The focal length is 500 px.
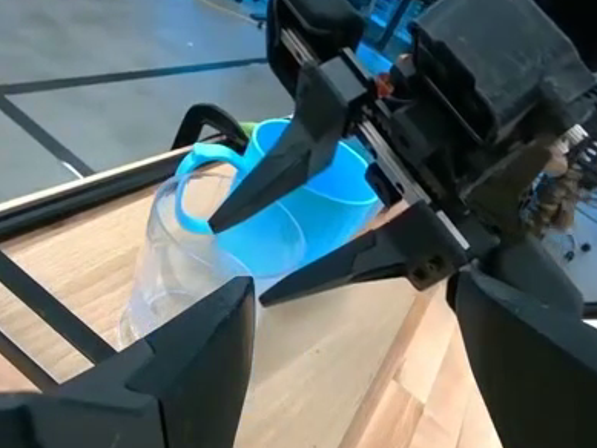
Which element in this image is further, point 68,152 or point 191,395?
point 68,152

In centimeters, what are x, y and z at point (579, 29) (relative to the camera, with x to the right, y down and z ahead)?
(11.1, -7.6, 19.0)

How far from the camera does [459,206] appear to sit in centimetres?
20.5

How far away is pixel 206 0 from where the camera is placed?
478.1 cm

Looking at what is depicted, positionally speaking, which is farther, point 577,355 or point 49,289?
point 49,289

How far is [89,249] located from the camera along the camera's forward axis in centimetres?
29.3

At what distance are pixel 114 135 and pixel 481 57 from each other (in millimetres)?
2405

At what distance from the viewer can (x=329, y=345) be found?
0.319 meters

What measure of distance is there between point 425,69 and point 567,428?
0.149m

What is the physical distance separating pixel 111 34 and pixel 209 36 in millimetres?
1016

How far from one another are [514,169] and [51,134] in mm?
2296

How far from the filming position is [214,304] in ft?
0.291

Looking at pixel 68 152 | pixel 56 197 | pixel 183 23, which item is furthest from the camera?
pixel 183 23

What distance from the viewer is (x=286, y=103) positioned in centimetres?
367.8

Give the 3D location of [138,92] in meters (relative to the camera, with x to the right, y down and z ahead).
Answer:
(-0.897, -0.739, 2.790)

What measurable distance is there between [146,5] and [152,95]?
156.7cm

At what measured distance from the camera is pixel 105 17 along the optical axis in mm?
3401

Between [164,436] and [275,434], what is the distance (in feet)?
0.690

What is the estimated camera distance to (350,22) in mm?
211

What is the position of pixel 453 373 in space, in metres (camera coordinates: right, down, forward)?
(0.188, 0.181, 0.602)

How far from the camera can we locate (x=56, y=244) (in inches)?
11.26

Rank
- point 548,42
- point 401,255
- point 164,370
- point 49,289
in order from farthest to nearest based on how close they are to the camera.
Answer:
point 49,289, point 401,255, point 548,42, point 164,370

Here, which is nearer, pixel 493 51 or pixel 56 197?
pixel 493 51
